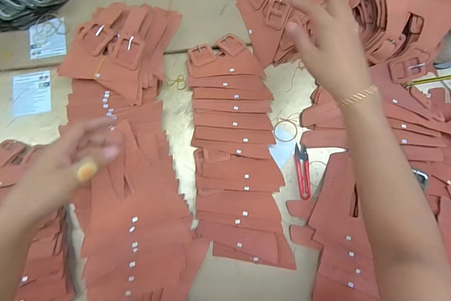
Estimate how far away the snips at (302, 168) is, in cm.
49.3
